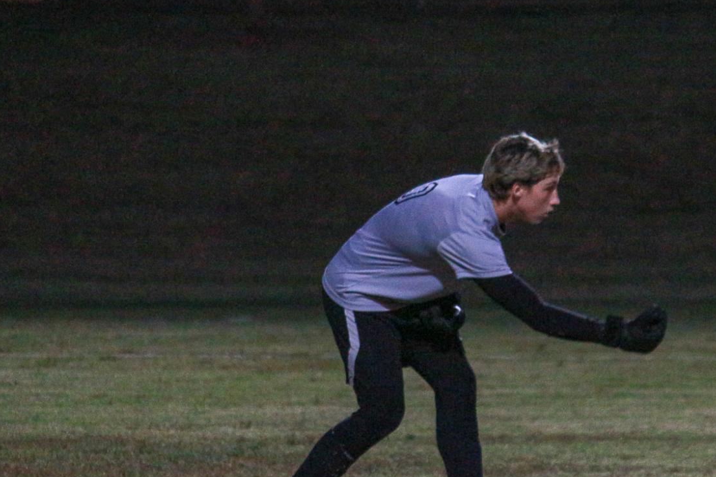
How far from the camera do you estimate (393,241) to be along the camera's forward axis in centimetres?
1310

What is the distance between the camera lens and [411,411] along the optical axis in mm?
21465

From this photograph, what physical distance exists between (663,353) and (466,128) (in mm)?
22806

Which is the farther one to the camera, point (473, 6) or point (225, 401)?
point (473, 6)

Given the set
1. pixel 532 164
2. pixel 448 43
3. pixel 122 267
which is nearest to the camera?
pixel 532 164

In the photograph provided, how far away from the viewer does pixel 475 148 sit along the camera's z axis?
160 feet

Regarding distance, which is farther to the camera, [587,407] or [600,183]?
[600,183]

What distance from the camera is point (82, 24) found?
58.5 metres

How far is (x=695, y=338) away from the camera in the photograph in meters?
28.9

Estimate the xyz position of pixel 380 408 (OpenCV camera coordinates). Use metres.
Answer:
(0.08, 0.65, 13.31)

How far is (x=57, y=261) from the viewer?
133 ft

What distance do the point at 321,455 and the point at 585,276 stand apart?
84.2 ft

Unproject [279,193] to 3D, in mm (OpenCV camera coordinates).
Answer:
(-1019, -590, 45746)

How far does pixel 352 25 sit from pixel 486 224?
4749cm

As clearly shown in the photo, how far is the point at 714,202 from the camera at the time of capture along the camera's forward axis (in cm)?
4500

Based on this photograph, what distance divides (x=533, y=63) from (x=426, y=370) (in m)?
41.7

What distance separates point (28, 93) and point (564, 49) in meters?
9.50

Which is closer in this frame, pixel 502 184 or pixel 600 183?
pixel 502 184

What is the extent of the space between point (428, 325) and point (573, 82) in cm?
3994

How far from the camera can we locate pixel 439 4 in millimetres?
62066

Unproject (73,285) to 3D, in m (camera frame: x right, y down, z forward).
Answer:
(-3.05, 0.51, 37.80)

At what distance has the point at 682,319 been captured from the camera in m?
32.1

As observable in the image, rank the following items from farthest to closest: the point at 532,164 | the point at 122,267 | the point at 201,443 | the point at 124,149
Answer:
the point at 124,149 → the point at 122,267 → the point at 201,443 → the point at 532,164
